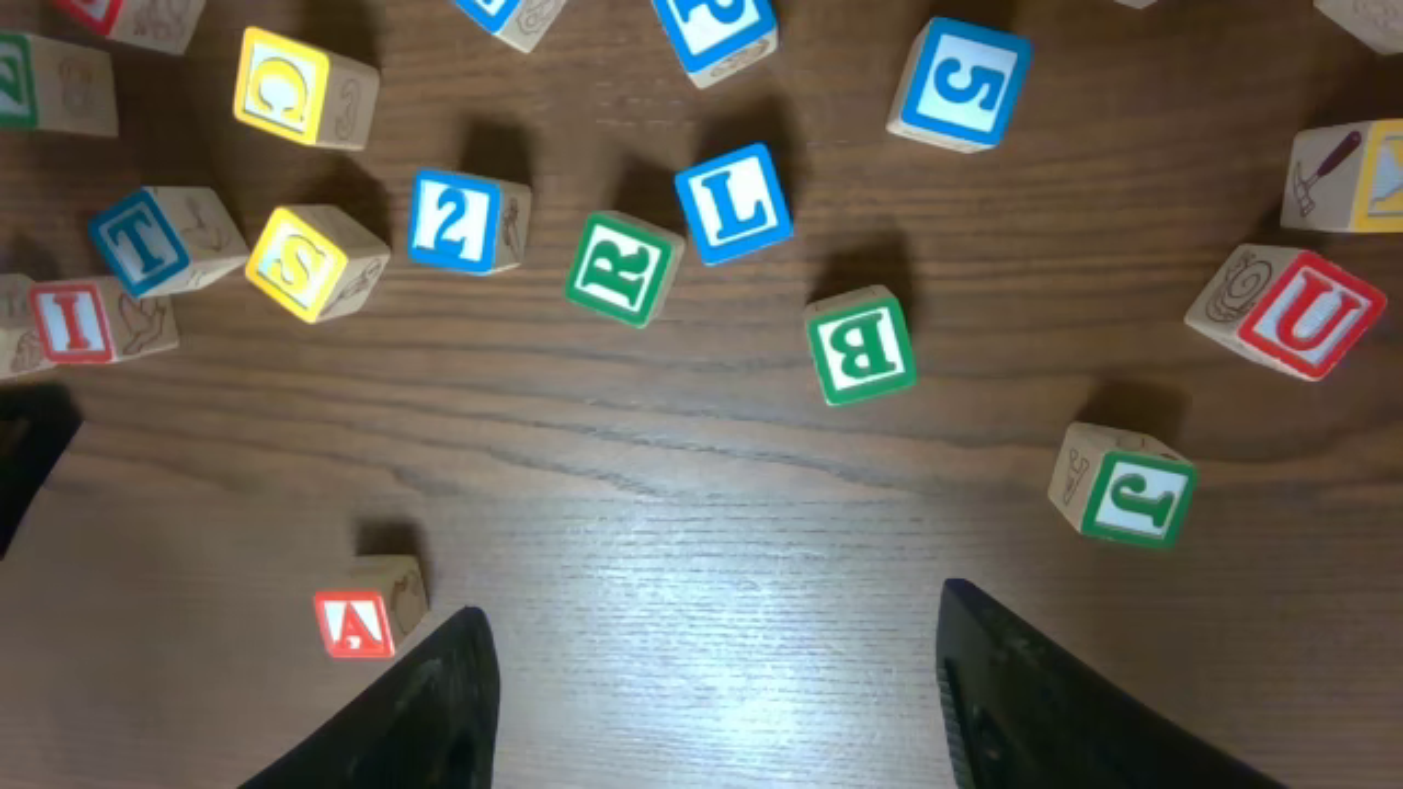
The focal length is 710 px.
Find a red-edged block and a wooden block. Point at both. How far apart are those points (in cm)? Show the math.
Red-edged block: pixel (1318, 310), depth ~ 20.8 cm
Wooden block: pixel (310, 90), depth ~ 22.7 cm
Gap across the image ~ 31.6 cm
Depth gap = 22.7 - 20.8 = 1.9 cm
Straight-line distance = sqrt(gap across the image**2 + depth gap**2) = sqrt(31.6**2 + 1.9**2) = 31.7 cm
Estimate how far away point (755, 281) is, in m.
0.256
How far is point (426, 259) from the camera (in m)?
0.237
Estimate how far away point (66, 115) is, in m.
0.250
